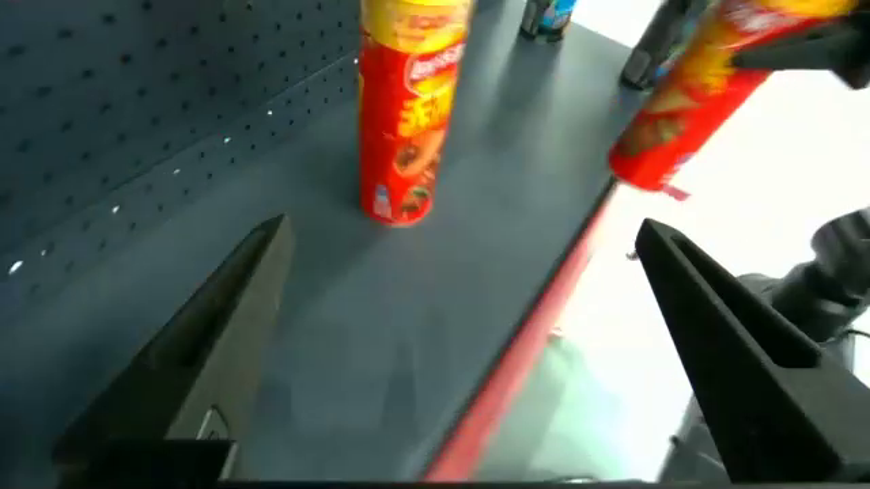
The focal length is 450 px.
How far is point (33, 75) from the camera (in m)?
0.250
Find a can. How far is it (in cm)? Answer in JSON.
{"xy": [415, 29], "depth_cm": 25.1}
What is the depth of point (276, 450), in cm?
28.2
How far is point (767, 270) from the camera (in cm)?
68.0
